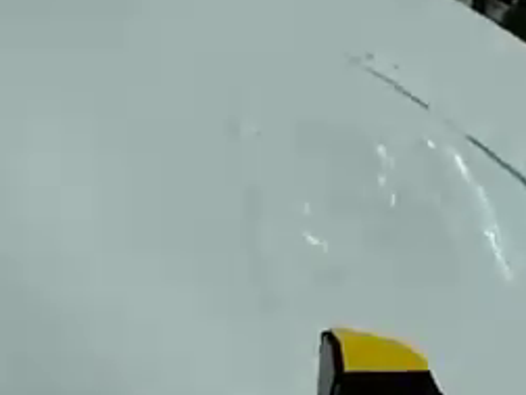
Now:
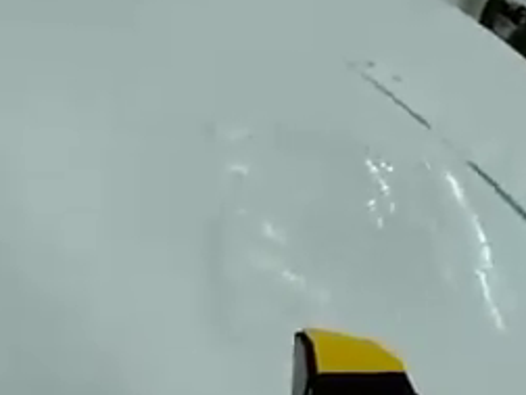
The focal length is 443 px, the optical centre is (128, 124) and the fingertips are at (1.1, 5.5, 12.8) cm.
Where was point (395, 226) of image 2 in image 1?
[404, 203]
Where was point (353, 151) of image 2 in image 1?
[361, 139]
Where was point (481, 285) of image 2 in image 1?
[491, 246]
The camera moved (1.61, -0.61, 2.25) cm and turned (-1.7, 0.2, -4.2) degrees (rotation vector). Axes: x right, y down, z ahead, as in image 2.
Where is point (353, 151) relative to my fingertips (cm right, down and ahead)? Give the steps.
In image 1: (361, 139)
Lens distortion: too large to triangulate
Depth ≈ 31.6 cm
Right of the camera ≈ 17.7 cm
Down from the camera ≈ 2.1 cm
Offset = (right, down, depth) − fingertips = (17.7, 2.1, 31.6) − (1.1, 5.5, 12.8) = (16.6, -3.4, 18.8) cm
Between the fingers? no
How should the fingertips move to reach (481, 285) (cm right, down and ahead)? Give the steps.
In image 1: (491, 246)
Lens distortion: too large to triangulate
Depth ≈ 22.3 cm
Right of the camera ≈ 24.9 cm
Down from the camera ≈ 11.3 cm
Offset = (right, down, depth) − fingertips = (24.9, 11.3, 22.3) − (1.1, 5.5, 12.8) = (23.8, 5.8, 9.5) cm
Between the fingers? no
